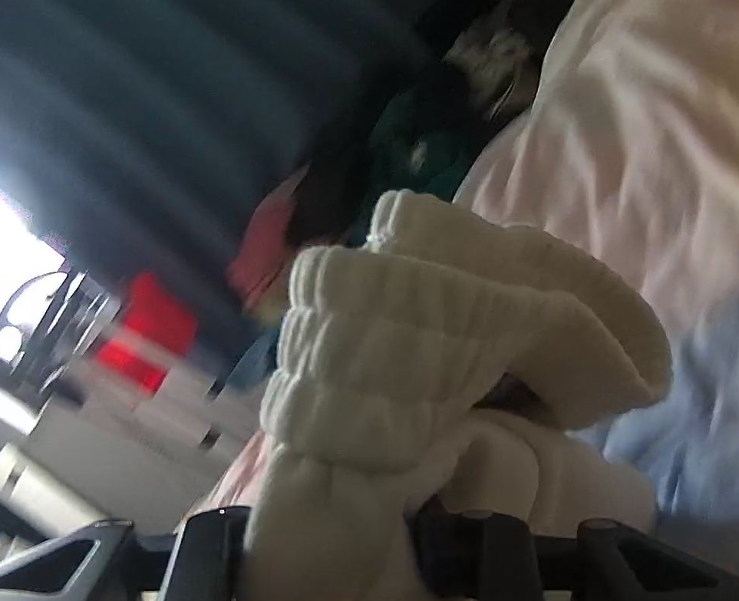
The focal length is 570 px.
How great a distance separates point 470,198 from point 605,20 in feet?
0.823

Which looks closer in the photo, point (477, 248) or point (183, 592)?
point (183, 592)

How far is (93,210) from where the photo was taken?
1.366 meters

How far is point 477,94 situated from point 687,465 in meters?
0.990

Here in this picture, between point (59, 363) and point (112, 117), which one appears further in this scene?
point (112, 117)

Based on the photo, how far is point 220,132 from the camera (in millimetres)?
1379

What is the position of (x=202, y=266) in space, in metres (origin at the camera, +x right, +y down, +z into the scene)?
(-0.448, -0.096, 1.492)

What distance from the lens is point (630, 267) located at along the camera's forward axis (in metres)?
0.384

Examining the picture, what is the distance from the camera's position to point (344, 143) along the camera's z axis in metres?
1.243

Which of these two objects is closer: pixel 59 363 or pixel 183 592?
pixel 183 592

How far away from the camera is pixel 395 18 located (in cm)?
132.9

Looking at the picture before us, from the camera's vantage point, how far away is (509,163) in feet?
1.743

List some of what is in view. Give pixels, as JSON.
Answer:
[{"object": "white sock", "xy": [417, 328]}]

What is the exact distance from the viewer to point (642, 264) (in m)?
0.376

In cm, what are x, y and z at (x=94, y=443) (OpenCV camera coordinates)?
(-94.5, 47.4, 175.4)

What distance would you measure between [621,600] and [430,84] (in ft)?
4.024

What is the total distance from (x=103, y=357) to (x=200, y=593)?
1194 mm

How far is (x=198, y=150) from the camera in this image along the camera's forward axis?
138.4 centimetres
